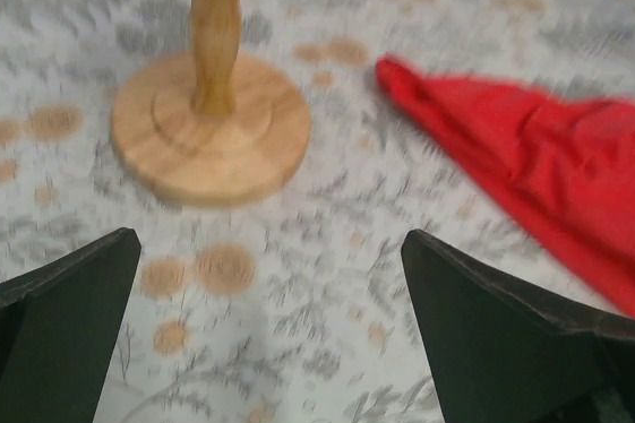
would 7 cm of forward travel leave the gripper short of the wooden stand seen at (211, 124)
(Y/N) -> Y
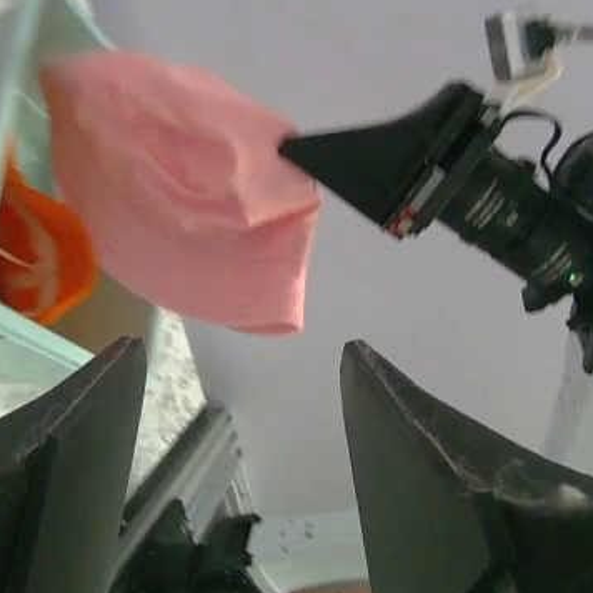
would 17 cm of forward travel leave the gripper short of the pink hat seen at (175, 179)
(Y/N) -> Y
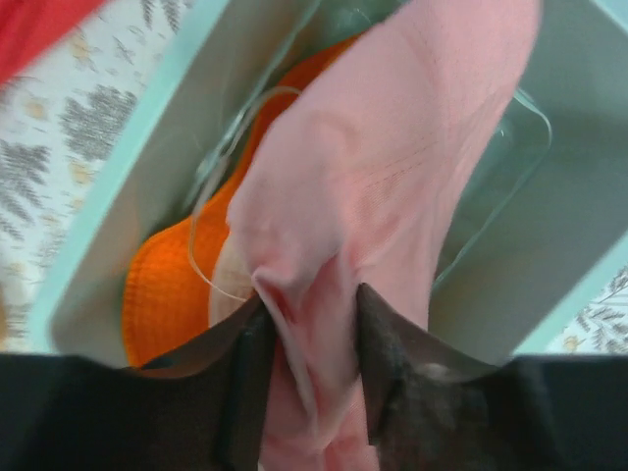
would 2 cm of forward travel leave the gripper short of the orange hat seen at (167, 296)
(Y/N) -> Y
